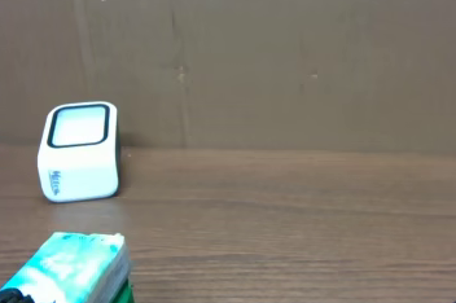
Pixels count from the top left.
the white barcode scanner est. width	3.7 in.
